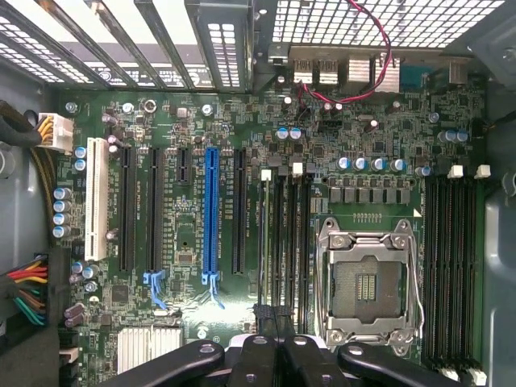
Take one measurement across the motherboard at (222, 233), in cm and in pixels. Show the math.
Real size ≈ 31.9 cm
Edge pixels: (59, 239), (481, 225)
Apparent size = √((481 - 59)² + (239 - 225)²) = 422 px
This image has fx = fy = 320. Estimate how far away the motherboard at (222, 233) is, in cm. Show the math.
Distance from the camera = focal length · real size / apparent size = 320 · 31.9 / 422 = 24.2 cm
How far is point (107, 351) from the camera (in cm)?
23.5
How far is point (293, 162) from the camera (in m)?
0.234
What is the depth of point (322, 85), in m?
0.228
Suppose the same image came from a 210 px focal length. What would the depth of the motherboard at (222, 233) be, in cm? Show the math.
Distance from the camera = focal length · real size / apparent size = 210 · 31.9 / 422 = 15.9 cm
